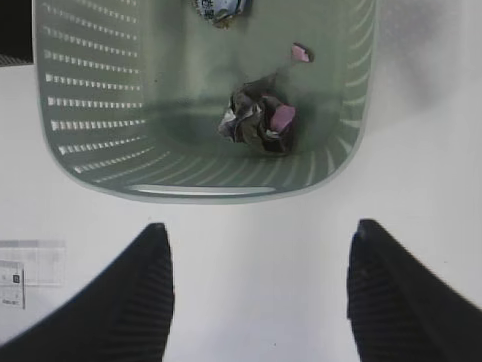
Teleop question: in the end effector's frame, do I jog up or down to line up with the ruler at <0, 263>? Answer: down
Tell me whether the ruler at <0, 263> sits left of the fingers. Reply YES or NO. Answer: YES
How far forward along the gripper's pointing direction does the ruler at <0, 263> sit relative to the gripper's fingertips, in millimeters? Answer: about 160mm
